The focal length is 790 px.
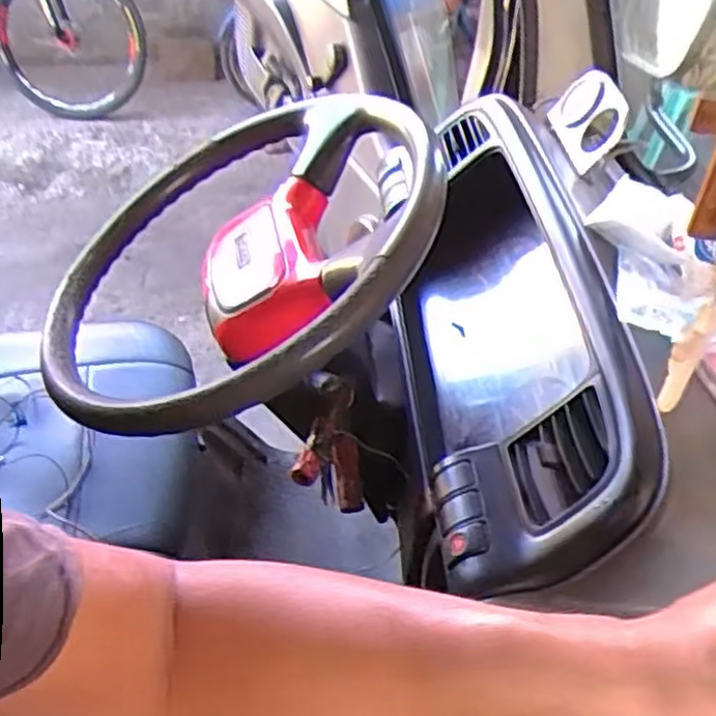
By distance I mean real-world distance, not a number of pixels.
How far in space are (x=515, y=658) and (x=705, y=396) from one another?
342mm

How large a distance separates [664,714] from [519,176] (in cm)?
57.0

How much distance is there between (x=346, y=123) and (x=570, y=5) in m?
0.405

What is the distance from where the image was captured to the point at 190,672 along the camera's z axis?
387mm

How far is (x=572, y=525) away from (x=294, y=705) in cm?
23.9

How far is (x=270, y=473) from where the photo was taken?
4.446ft

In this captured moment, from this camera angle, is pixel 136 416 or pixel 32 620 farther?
pixel 136 416

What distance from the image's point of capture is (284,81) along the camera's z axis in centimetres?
162.8

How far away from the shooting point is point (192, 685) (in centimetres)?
38.7

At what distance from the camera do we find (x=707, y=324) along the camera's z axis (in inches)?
8.43

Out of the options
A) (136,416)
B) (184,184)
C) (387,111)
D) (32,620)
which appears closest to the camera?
(32,620)

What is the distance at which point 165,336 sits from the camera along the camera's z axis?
3.437 ft

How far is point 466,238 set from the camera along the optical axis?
2.920 feet

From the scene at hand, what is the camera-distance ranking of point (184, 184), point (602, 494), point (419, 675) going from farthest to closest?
point (184, 184), point (602, 494), point (419, 675)

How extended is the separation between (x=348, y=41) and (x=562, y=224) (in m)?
0.845

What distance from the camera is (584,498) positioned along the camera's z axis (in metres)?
0.539

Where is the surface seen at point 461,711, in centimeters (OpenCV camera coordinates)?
(5.0, 17.1, 37.9)

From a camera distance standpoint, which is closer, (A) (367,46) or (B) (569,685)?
(B) (569,685)

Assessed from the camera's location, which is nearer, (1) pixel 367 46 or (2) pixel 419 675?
(2) pixel 419 675

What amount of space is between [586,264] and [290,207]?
0.913 ft

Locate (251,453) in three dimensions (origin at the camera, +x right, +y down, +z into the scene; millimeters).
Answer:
(-182, 163, 1339)

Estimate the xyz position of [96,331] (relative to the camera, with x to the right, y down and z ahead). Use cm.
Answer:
(-34.5, -3.6, 103.7)

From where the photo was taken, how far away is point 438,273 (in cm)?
91.2
